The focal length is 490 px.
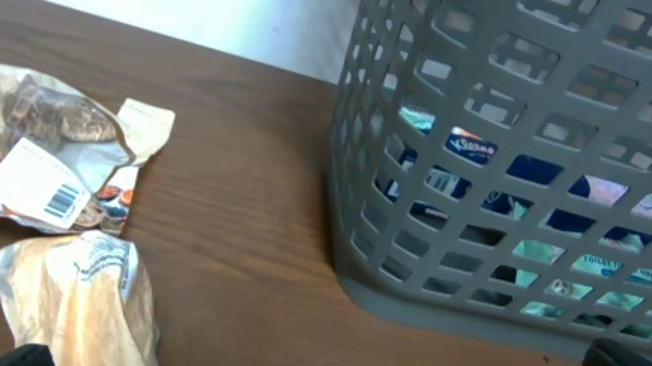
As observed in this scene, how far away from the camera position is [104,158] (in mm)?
327

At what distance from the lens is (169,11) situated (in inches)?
22.14

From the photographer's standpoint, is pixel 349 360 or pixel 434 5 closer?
pixel 434 5

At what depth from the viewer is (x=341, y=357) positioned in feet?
0.949

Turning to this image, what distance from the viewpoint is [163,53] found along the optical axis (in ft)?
1.755

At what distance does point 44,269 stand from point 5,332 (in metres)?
0.045

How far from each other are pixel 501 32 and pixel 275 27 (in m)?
0.423

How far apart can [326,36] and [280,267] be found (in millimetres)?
350

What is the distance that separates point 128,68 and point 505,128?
39.2 cm

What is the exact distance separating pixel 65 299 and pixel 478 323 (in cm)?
25.1

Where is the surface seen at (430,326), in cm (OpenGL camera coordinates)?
(6.9, -9.6, -33.0)

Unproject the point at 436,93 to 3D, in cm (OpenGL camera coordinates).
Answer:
(4.9, 4.0, -22.5)

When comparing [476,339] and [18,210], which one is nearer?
[18,210]

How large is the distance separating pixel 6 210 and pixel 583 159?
286 millimetres

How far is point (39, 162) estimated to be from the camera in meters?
0.267

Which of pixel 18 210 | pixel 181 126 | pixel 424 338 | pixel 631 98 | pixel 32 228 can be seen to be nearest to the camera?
pixel 631 98

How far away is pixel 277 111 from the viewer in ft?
1.687

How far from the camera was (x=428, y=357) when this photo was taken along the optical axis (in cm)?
31.4

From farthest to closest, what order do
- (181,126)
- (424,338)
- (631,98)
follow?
(181,126)
(424,338)
(631,98)

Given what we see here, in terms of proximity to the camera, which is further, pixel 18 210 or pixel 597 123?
pixel 18 210

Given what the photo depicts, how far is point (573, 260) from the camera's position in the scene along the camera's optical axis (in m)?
0.274

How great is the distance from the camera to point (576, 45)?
0.191 metres

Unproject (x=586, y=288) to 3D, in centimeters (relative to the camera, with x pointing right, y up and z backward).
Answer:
(15.8, -6.5, -30.7)
